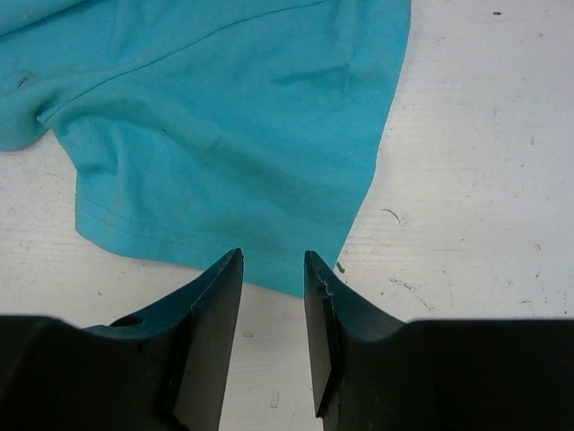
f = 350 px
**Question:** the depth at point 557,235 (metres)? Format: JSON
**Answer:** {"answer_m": 0.217}

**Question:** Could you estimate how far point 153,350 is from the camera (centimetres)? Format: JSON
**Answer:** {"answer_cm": 5.0}

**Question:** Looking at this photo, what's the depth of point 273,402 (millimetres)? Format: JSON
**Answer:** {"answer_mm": 238}

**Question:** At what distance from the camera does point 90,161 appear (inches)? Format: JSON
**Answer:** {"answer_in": 7.6}

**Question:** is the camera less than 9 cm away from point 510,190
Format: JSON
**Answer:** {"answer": false}

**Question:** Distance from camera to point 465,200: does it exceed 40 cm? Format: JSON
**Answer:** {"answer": false}

